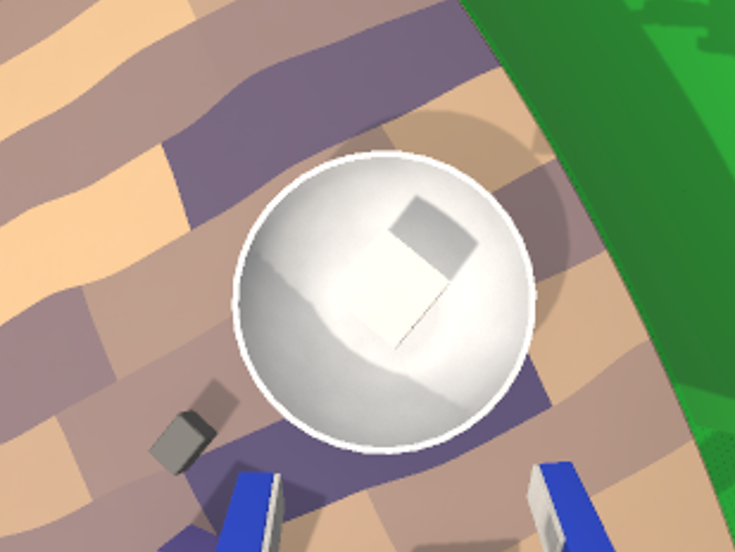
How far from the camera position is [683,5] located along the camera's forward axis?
558 mm

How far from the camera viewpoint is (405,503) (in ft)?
0.968

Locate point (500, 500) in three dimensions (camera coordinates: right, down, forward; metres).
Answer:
(0.070, 0.118, 0.292)

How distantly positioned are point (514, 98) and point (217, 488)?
0.271m

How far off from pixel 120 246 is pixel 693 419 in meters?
1.097

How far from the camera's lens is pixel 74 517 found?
0.303 metres

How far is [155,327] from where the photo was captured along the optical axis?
315mm

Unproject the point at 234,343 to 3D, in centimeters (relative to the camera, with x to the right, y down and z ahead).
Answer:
(-7.1, 3.6, 31.1)

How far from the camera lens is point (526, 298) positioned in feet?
0.876

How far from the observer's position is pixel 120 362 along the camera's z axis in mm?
313

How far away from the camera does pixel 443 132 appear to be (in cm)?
32.0

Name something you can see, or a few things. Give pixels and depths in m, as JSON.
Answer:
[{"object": "cube", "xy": [388, 286], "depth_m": 0.267}, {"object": "block", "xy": [181, 441], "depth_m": 0.283}, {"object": "bowl", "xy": [338, 350], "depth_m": 0.303}]

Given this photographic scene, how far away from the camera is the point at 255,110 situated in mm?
328
